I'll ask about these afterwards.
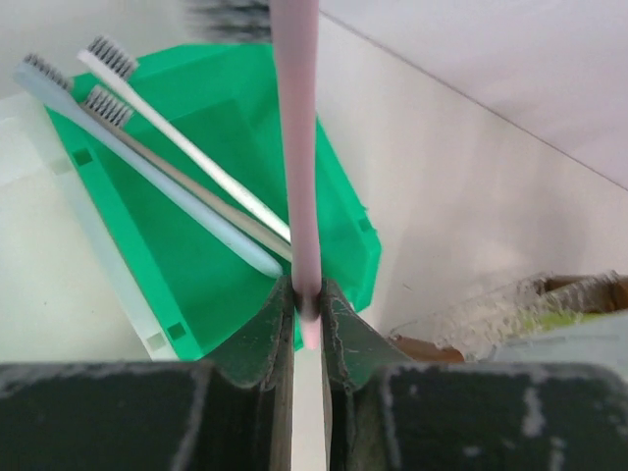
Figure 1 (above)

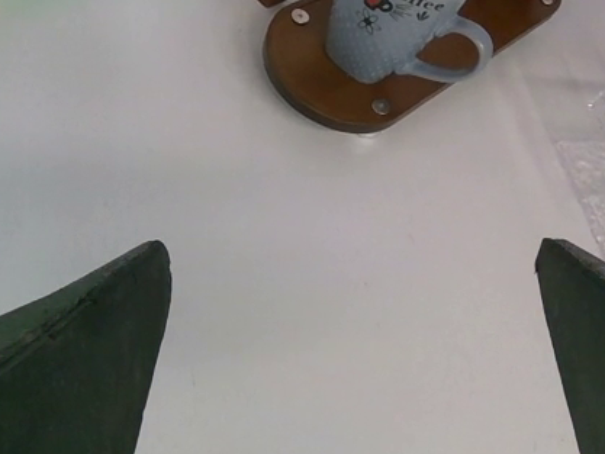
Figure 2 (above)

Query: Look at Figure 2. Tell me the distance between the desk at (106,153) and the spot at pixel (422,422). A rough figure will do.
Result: Best guess: 21 centimeters.
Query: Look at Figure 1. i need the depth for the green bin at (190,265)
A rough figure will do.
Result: Looks like 27 centimeters.
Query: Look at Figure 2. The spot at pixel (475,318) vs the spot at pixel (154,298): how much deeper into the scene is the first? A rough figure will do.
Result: About 22 centimeters.
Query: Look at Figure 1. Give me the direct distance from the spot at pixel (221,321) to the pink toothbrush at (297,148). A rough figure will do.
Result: 20 centimeters or so.
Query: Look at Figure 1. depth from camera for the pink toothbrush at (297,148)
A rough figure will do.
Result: The depth is 9 centimeters.
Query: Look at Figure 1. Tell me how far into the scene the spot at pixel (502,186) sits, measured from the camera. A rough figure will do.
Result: I'd say 37 centimeters.
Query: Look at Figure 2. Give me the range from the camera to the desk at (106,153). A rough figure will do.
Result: About 33 centimeters from the camera.
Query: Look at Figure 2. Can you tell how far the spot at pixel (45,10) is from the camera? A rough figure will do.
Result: 36 centimeters or so.
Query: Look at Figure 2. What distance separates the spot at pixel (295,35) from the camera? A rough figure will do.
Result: Close to 38 centimeters.
